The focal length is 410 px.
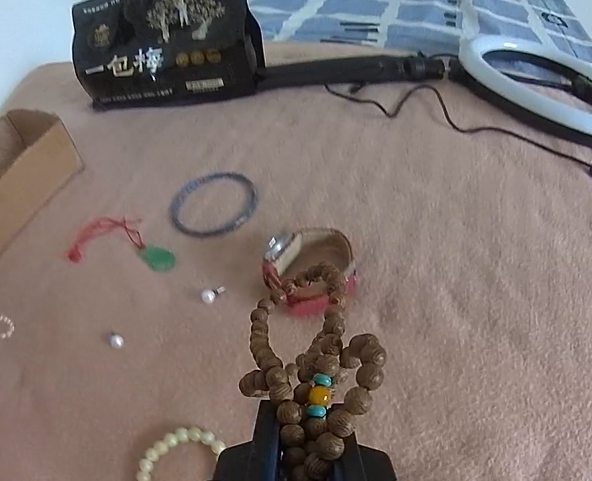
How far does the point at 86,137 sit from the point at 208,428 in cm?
39.1

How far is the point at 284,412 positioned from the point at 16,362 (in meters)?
0.262

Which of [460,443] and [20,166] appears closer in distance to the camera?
[460,443]

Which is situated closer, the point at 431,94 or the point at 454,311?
the point at 454,311

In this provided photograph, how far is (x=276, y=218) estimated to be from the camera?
31.3 centimetres

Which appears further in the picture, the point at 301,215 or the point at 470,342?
the point at 301,215

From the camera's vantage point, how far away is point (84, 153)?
1.391 feet

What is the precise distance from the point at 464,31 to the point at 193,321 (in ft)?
2.066

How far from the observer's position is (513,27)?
24.37 inches

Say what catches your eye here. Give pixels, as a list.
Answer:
- brown wooden bead necklace [313,362]

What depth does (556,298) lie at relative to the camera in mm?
241

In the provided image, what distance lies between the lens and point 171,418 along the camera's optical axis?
0.715 ft

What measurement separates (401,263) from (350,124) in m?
0.176

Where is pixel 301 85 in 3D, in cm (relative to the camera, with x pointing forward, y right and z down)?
(44.8, 0.6, -17.7)

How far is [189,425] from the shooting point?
214 mm

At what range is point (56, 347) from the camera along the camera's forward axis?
259 mm

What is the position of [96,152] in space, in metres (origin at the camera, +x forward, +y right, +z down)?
(0.419, -0.220, -0.105)

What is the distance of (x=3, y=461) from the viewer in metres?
0.203
